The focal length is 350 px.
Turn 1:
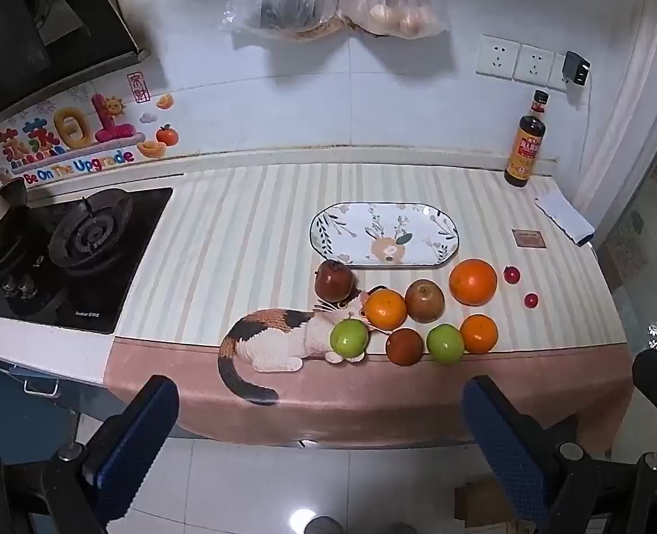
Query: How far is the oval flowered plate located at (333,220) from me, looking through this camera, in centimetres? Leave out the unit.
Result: 68
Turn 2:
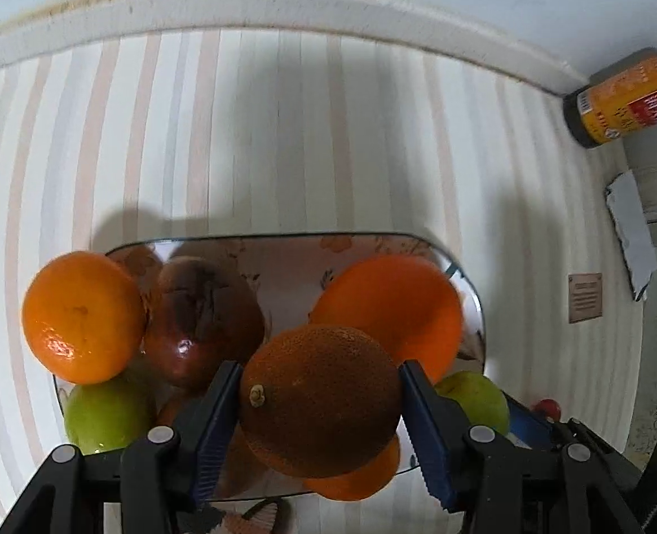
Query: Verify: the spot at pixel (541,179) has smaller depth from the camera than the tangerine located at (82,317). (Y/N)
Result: N
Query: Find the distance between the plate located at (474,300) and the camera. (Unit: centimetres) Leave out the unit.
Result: 22
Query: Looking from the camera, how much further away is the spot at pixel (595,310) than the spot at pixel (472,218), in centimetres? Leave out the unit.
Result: 4
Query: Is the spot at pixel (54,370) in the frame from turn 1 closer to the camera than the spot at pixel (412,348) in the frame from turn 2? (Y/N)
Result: N
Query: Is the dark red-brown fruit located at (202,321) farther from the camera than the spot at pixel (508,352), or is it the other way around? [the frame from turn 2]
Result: spot at pixel (508,352)
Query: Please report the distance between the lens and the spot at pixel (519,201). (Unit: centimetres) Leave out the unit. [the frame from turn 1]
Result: 72
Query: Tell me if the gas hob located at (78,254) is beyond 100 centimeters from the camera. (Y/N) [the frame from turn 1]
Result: N
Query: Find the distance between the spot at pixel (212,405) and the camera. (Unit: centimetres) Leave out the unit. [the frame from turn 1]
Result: 50
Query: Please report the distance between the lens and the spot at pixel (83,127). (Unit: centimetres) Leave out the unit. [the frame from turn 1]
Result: 70
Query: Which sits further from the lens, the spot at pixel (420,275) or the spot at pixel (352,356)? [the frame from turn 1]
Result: spot at pixel (420,275)
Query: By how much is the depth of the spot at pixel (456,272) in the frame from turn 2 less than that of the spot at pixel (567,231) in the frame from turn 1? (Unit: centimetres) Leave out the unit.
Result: 43
